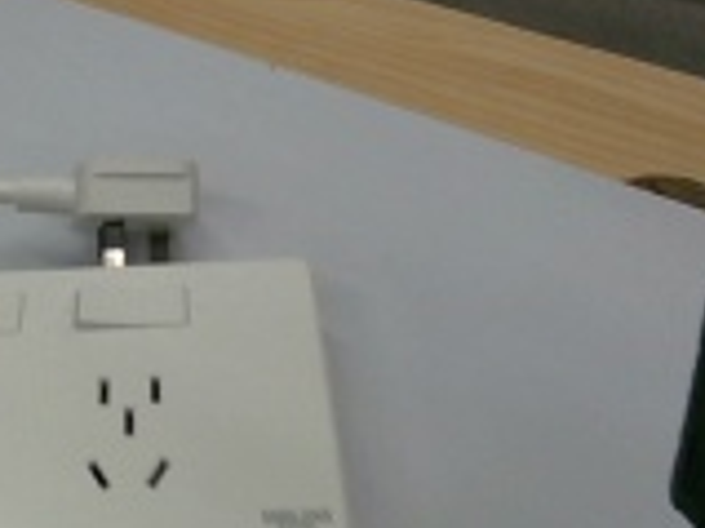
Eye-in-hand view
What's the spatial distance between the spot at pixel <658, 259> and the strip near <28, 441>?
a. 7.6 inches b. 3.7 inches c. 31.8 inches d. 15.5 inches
a
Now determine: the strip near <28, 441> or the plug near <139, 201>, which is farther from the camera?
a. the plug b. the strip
a
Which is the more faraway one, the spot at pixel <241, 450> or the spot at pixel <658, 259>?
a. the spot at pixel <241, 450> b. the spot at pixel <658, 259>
b
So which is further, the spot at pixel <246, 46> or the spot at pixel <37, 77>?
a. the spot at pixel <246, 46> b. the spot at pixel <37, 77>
a
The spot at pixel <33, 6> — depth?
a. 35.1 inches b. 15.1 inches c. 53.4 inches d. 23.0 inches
b
